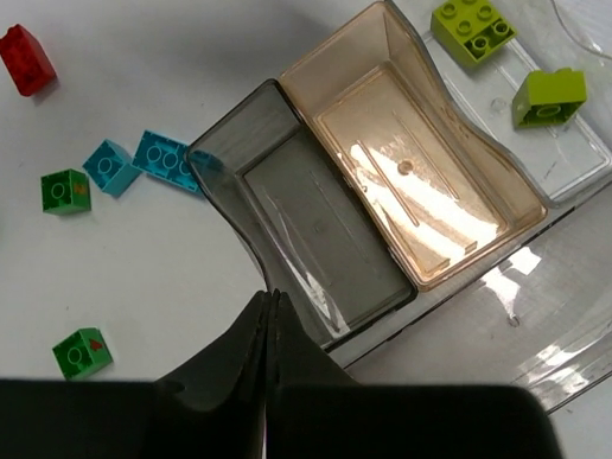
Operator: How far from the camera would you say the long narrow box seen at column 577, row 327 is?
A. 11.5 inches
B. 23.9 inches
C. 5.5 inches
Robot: A
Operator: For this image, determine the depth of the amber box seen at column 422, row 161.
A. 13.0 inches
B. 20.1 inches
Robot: A
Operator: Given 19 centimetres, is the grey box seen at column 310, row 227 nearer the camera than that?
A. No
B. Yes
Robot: A
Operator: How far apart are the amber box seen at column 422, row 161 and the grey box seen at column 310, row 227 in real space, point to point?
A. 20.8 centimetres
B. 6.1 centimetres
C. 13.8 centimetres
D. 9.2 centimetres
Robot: D
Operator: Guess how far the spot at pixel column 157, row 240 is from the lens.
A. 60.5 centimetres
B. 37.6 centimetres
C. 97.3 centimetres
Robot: B
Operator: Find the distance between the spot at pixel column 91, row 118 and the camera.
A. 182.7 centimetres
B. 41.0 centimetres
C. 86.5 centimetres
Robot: B
